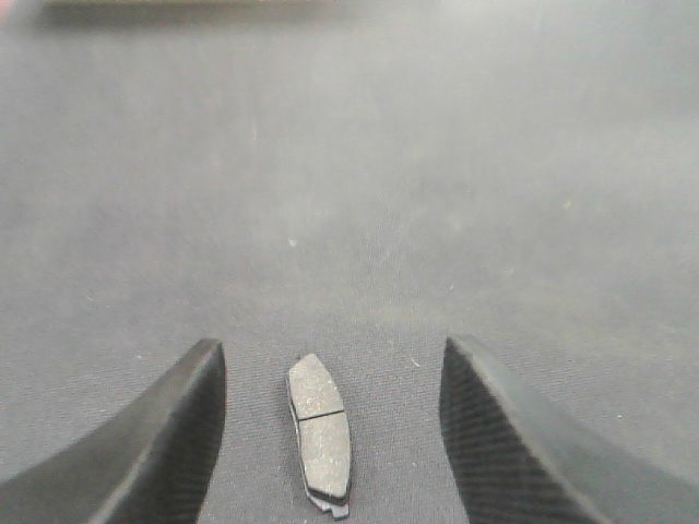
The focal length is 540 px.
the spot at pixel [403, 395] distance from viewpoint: 0.383 m.
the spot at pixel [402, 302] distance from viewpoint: 0.441 m.
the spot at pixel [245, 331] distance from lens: 0.416 m.
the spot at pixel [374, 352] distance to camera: 0.407 m.
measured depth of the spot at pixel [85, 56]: 0.717 m.
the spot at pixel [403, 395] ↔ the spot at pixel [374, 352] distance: 0.040 m.
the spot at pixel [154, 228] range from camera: 0.492 m.
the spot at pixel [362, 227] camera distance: 0.503 m.
